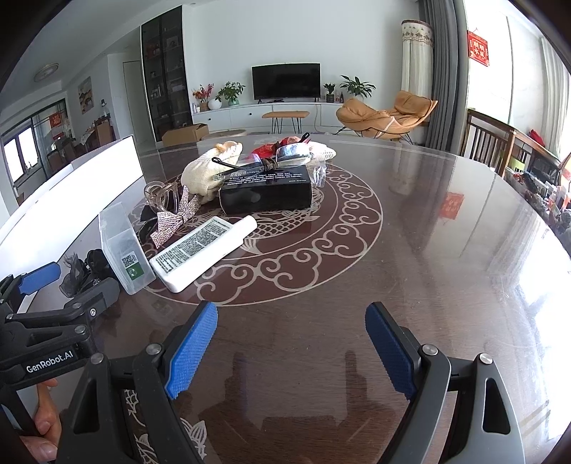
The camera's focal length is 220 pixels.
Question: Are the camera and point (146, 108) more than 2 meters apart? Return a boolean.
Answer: True

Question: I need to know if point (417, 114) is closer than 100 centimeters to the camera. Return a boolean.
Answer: False

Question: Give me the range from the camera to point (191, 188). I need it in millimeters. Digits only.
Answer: 241

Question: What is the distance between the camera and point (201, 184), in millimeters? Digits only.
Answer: 237

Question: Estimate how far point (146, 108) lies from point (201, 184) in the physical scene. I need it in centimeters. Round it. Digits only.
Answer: 462

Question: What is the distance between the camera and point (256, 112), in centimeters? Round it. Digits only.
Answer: 240

